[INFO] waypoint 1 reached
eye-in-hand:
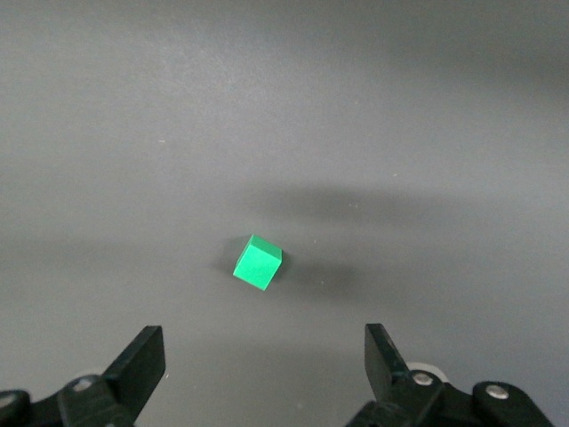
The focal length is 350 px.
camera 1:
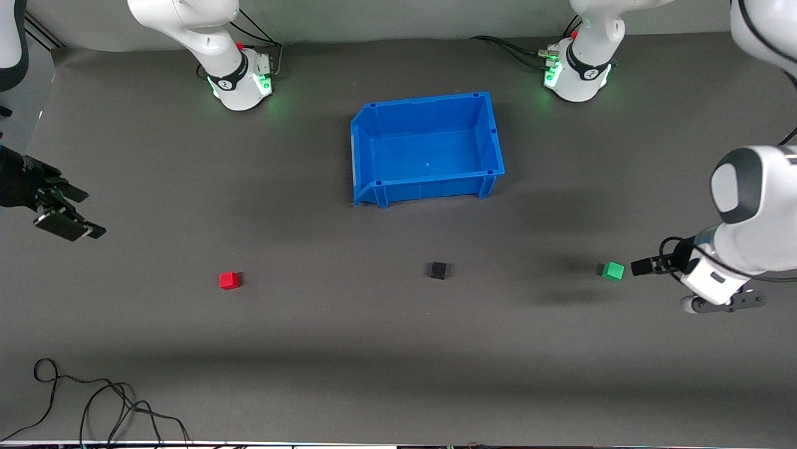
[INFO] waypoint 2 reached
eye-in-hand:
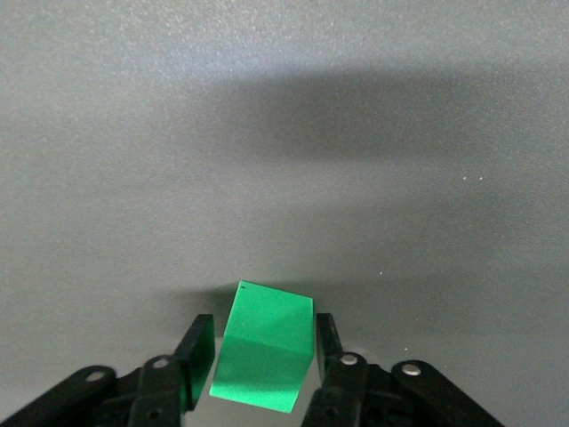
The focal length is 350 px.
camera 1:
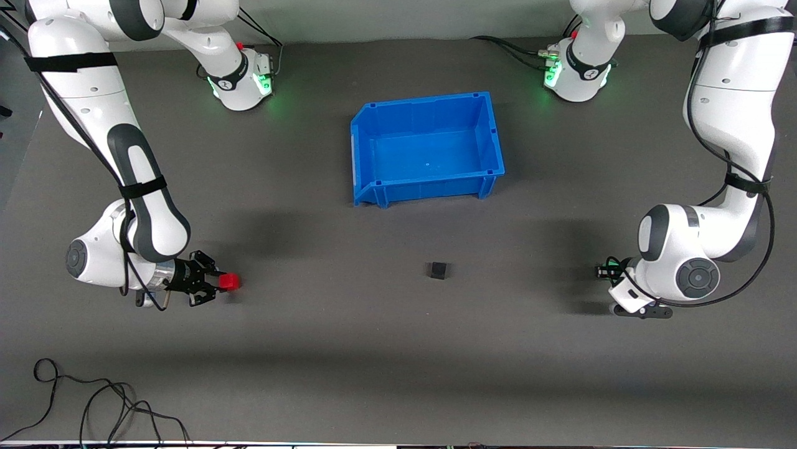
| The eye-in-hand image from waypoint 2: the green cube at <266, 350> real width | 3.4 cm. |
